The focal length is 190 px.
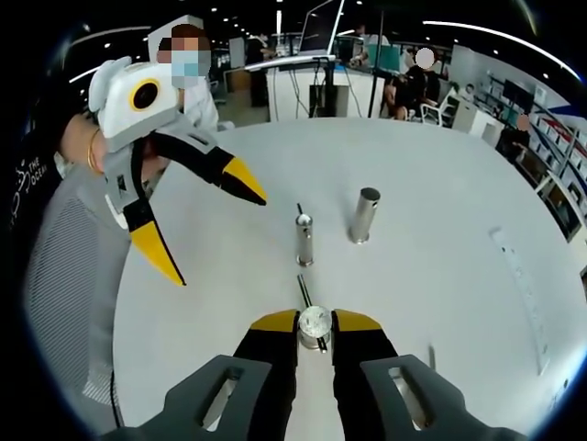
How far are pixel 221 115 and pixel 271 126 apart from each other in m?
3.17

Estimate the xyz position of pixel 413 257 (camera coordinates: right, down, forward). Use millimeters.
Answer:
(125, 39, 200)

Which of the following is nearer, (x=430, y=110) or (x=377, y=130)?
(x=377, y=130)

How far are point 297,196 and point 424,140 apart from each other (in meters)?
0.41

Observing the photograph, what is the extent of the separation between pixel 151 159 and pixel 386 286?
0.27 m

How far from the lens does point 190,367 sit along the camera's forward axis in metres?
0.12

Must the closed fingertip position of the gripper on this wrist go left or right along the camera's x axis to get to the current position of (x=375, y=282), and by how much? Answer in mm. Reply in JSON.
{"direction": "right", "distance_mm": 67}

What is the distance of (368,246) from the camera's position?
21.3cm

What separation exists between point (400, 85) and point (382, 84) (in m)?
0.26

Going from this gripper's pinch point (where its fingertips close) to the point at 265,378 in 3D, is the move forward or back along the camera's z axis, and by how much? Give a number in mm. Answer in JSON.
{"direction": "back", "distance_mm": 79}

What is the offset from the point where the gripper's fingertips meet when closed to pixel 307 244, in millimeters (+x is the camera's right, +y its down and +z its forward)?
(-2, -44, 43)

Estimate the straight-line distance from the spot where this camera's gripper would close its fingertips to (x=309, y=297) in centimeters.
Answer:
5.1

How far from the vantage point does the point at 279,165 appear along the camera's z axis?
31.9cm

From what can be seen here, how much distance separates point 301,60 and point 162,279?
59.5 centimetres

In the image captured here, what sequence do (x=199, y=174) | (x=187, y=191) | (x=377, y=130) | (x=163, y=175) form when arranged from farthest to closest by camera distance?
(x=377, y=130)
(x=163, y=175)
(x=187, y=191)
(x=199, y=174)

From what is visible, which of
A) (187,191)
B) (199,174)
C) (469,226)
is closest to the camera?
(199,174)

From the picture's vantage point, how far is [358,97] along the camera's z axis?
1.63m

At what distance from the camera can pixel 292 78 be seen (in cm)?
140.9

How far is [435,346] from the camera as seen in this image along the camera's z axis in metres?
0.13

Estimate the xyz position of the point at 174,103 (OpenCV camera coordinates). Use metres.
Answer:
(-0.117, -0.108, 0.119)

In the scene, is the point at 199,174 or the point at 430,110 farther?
the point at 430,110

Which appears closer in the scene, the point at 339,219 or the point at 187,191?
the point at 339,219

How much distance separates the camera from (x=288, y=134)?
402 mm

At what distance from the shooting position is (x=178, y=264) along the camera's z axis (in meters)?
0.20

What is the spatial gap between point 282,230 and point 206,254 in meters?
0.10

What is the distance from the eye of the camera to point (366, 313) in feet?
0.54

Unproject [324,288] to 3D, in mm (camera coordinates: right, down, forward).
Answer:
(18, 62, 182)
